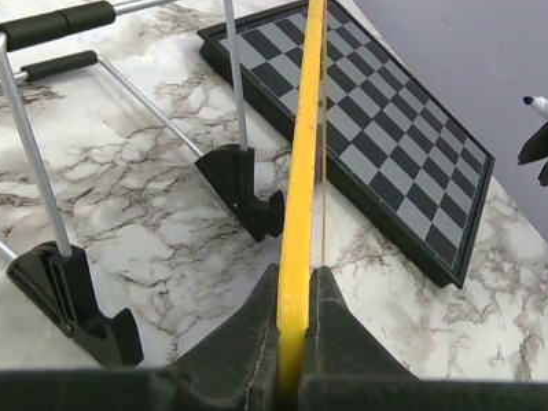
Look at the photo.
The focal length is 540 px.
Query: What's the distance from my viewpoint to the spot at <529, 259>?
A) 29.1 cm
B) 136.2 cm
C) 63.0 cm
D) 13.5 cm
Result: C
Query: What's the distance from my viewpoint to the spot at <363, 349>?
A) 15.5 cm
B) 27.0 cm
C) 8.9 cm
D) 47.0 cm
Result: C
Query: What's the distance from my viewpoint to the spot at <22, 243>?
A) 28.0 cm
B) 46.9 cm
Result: A
